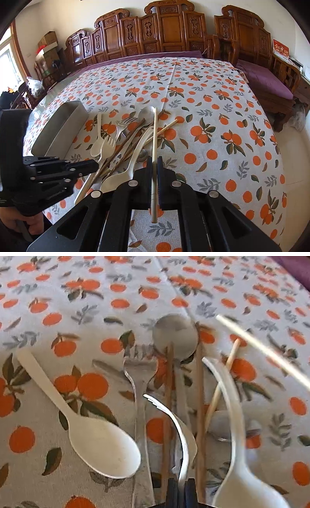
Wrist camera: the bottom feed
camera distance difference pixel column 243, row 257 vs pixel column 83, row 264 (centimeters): 12.3
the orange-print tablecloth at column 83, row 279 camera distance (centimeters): 30.4
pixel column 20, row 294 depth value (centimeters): 27.4
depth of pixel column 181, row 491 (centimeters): 10.6
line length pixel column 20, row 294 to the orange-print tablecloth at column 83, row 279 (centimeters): 8.4
